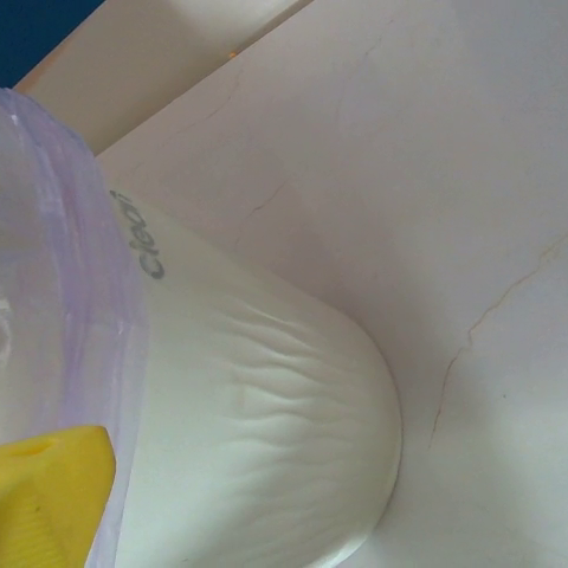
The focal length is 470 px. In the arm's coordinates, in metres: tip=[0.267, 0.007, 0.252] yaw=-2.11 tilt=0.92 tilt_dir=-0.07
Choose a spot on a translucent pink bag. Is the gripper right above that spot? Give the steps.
Translucent pink bag: at (53, 337)
Spot straight below the gripper: (536, 444)
Offset right in the picture: about -0.071 m
Offset up in the picture: about 0.026 m
Picture right, in the arm's axes = (cos(yaw), sin(yaw)) = (cos(-2.11), sin(-2.11)) = (-0.513, -0.858)
Picture up, in the arm's axes = (-sin(yaw), cos(yaw)) = (0.858, -0.513)
Move = offset right * picture right + offset up * picture up = -0.071 * (-0.513, -0.858) + 0.026 * (0.858, -0.513) = (0.059, 0.048) m
Target = tip + move = (0.267, 0.007) + (0.059, 0.048) = (0.326, 0.055) m
Length of the move = sqrt(0.059^2 + 0.048^2) = 0.076 m
Lined up (within 0.02 m)? 0.076 >= 0.02, so no
